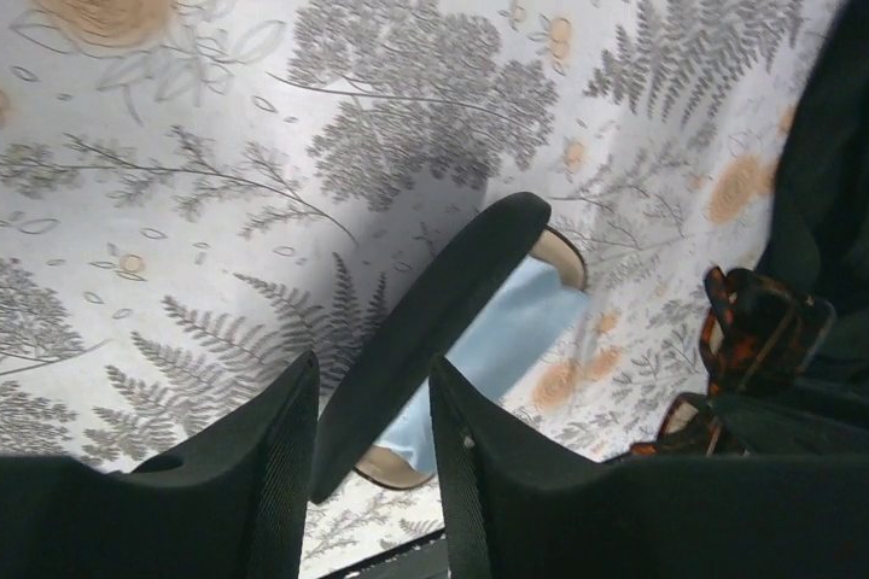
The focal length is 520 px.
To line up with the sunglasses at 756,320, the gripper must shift right.
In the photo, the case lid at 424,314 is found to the right of the gripper.
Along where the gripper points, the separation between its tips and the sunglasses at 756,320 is 2.3 inches.
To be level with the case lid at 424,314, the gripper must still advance 1.7 inches.
